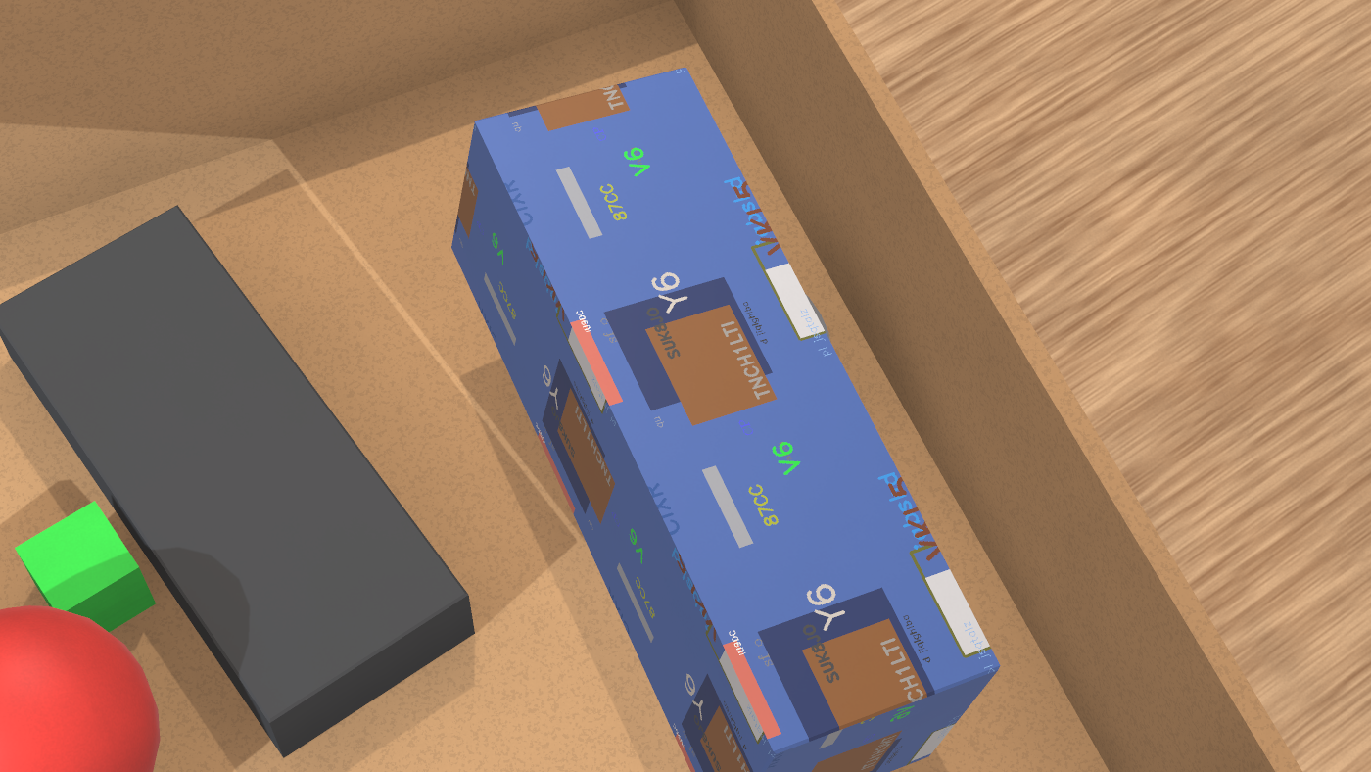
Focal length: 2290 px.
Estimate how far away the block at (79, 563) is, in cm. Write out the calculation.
Real span: about 3.8 cm
Edges: (56, 524), (117, 626)
Apparent span = sqrt((117 - 56)^2 + (626 - 524)^2) = 119 px
Distance = focal length * real span / apparent span = 2290 * 3.8 / 119 = 73.1 cm
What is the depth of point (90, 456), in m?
0.731
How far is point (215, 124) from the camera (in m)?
0.809
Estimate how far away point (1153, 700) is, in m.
0.661
